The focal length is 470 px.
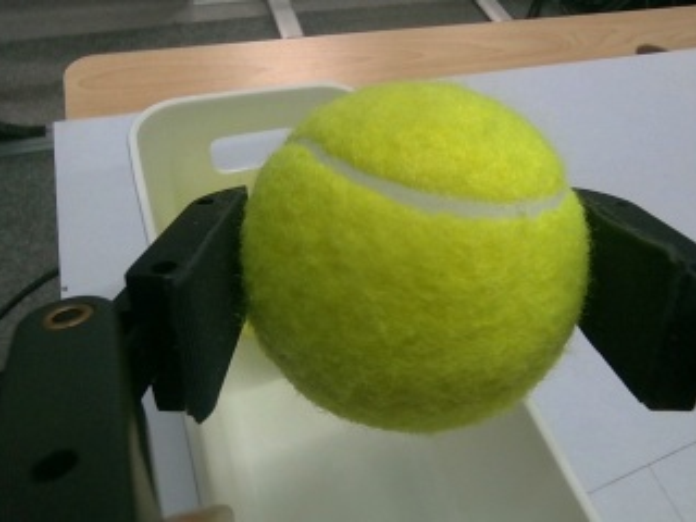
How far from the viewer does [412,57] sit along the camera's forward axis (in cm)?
42.6

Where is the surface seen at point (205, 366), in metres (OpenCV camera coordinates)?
(-0.025, 0.018, 0.084)

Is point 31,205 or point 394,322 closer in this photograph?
point 394,322

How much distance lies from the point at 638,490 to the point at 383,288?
0.217 meters

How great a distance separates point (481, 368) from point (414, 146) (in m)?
0.039

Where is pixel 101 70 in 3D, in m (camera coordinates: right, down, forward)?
(-0.194, -0.150, 0.382)

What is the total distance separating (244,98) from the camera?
0.689 feet

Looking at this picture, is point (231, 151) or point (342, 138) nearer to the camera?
point (342, 138)

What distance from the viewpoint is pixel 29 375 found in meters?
0.063

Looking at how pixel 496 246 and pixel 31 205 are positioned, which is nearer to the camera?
pixel 496 246

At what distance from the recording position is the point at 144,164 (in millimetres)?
184

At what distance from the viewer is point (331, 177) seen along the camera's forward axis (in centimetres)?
8.0

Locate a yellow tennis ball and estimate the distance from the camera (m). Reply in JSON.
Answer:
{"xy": [409, 218], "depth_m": 0.075}

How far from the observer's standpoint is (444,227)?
74 millimetres

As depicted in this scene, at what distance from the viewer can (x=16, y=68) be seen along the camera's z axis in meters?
1.370

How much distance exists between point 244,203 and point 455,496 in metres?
0.162

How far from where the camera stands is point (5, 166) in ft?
3.856

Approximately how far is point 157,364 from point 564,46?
1.696 feet
